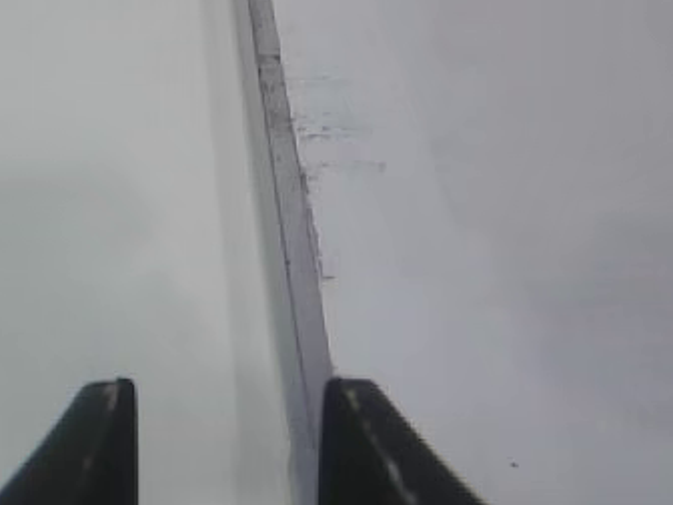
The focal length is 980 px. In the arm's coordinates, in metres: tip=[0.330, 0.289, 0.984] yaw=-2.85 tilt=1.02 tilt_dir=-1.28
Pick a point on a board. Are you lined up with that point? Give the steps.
Board: at (559, 13)
Where the gripper would land, going straight down: below the picture
Offset right in the picture ≈ 0.154 m
Offset up in the picture ≈ 0.289 m
Picture right, in the arm's axes = (cos(yaw), sin(yaw)) = (cos(-2.85), sin(-2.85)) = (-0.958, -0.287)
Picture up, in the arm's axes = (-sin(yaw), cos(yaw)) = (0.287, -0.958)
Move = offset right * picture right + offset up * picture up = 0.154 * (-0.958, -0.287) + 0.289 * (0.287, -0.958) = (-0.065, -0.321) m
Target = tip + move = (0.330, 0.289) + (-0.065, -0.321) = (0.265, -0.032) m
Distance to move = sqrt((-0.065)^2 + (-0.321)^2) = 0.328 m
Lined up (within 0.02 m)? 0.328 >= 0.02, so no
